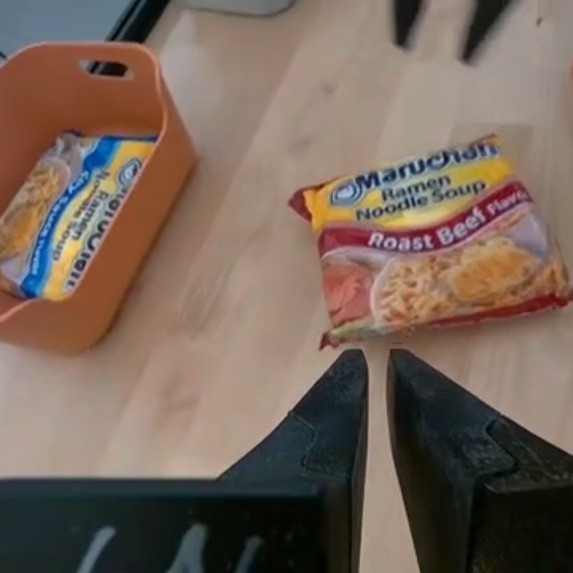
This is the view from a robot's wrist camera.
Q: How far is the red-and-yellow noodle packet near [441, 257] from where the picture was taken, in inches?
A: Looks like 10.0 inches.
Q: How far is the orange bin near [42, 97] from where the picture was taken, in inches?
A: Looks like 14.9 inches.
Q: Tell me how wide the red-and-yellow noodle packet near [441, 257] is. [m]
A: Just about 0.110 metres.
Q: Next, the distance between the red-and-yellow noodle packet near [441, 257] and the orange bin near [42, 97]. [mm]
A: Around 321 millimetres, point to point.
